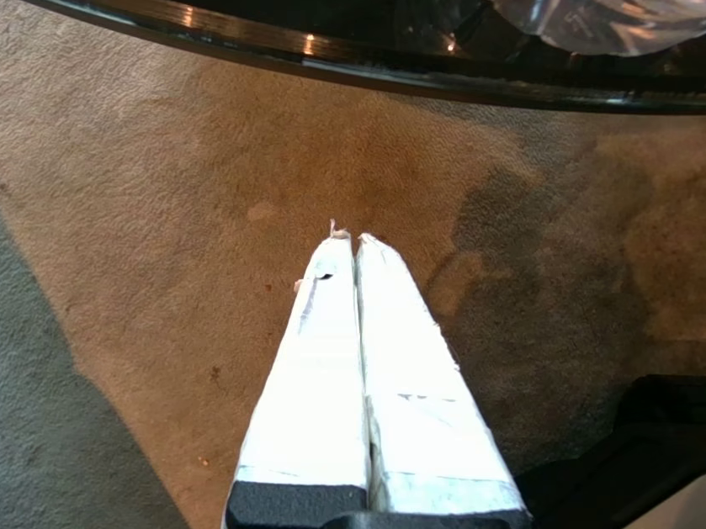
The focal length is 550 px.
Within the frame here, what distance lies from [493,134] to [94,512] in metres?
0.57

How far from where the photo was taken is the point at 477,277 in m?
0.56

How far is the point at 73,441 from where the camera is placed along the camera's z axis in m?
0.55

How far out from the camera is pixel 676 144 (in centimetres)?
57.0

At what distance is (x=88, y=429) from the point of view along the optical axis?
54.7 cm

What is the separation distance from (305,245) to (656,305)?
1.180 ft

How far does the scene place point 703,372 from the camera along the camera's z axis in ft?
1.92

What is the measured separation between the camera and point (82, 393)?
0.54 meters

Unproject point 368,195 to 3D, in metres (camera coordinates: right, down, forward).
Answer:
(0.014, -0.068, 0.553)

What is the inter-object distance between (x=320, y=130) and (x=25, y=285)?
34.3 centimetres

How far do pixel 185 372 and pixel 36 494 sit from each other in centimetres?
21.5

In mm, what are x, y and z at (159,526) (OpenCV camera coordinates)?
(-208, 282, 558)

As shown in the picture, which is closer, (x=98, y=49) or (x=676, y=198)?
(x=98, y=49)

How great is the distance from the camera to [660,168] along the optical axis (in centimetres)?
57.0

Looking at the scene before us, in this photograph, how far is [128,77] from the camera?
531 mm

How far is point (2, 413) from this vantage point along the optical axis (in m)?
0.54

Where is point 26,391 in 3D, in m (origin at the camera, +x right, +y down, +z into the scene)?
(-0.346, 0.135, 0.540)

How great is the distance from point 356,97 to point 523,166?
18.0cm

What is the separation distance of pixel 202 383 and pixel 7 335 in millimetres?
211

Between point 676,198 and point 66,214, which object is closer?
point 66,214
